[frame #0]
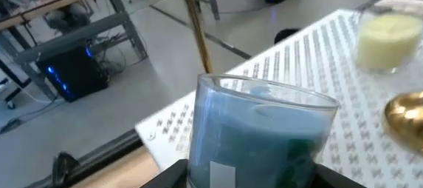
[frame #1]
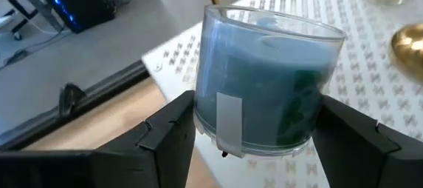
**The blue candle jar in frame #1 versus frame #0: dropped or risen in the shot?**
risen

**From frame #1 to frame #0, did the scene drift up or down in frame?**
down

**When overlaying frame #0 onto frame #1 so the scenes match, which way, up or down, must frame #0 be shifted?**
up

